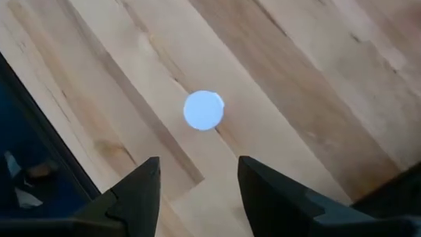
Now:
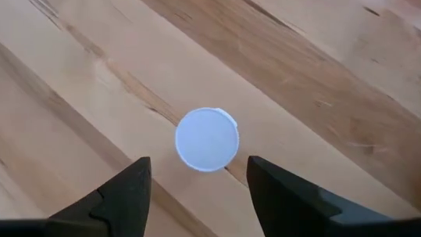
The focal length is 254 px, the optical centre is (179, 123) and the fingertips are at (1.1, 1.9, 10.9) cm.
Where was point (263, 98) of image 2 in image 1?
[256, 88]
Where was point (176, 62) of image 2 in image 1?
[199, 47]
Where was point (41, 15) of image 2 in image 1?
out of view
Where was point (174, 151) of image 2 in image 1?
[182, 114]
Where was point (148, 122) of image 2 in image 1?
[171, 89]
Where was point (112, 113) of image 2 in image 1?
[146, 76]
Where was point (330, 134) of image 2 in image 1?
[296, 123]
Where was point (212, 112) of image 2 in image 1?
[210, 95]
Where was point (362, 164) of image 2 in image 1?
[314, 150]
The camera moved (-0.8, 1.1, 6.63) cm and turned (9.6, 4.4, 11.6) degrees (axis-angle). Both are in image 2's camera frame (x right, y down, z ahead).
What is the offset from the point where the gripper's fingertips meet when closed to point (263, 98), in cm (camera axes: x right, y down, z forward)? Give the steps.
Same point in image 1: (256, 88)
Lens distortion: small
Corrected for the turn = (256, 88) rotated by (-9.6, -4.4, -11.6) degrees = (230, 118)
Disparity in x = 230 − 263 = -33 px
Pixels from centre = 230 − 179 = 51 px
Depth = (focal length × move right − pixels from centre × move ahead) ÷ disparity = (254 × (-0.8) − 51 × 6.63) ÷ (-33) = (-203.2 − 338.13) ÷ (-33) = -541.33 ÷ (-33) = 16.4 cm
Right of the camera = (x − centre x) × depth ÷ focal length = (263 − 179) × 16.4 ÷ 254 = 5.4 cm
Down from the camera = (y − centre y) × depth ÷ focal length = (98 − 123) × 16.4 ÷ 254 = -1.6 cm
From the fingertips = (right, down, depth) − fingertips = (5.4, -1.6, 16.4) − (1.1, 1.9, 10.9) = (4.3, -3.5, 5.5) cm
Between the fingers? no
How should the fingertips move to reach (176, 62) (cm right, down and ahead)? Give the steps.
Same point in image 1: (199, 47)
Lens distortion: small
Corrected for the turn = (199, 47) rotated by (-9.6, -4.4, -11.6) degrees = (168, 91)
Disparity in y = 91 − 62 = 29 px
Pixels from centre = 91 − 123 = -32 px
Depth = (focal length × move down − pixels from centre × move ahead) ÷ disparity = (254 × 1.1 − (-32) × 6.63) ÷ 29 = (279.4 − (-212.16)) ÷ 29 = 491.56 ÷ 29 = 17.0 cm
Right of the camera = (x − centre x) × depth ÷ focal length = (176 − 179) × 17.0 ÷ 254 = -0.2 cm
Down from the camera = (y − centre y) × depth ÷ focal length = (62 − 123) × 17.0 ÷ 254 = -4.1 cm
From the fingertips = (right, down, depth) − fingertips = (-0.2, -4.1, 17.0) − (1.1, 1.9, 10.9) = (-1.3, -6.0, 6.1) cm
Between the fingers? no
